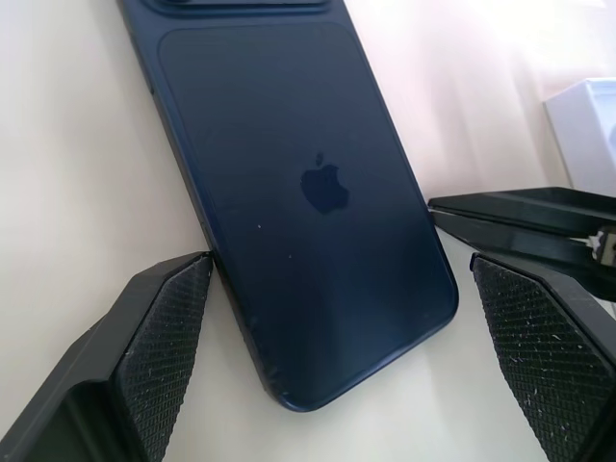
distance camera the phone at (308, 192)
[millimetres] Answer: About 107 millimetres
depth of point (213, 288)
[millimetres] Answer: About 98 millimetres
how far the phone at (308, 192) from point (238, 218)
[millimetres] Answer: About 22 millimetres
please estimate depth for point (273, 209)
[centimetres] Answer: About 10.1 centimetres
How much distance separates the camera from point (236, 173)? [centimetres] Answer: About 9.7 centimetres
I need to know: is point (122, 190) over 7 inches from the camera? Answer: Nope
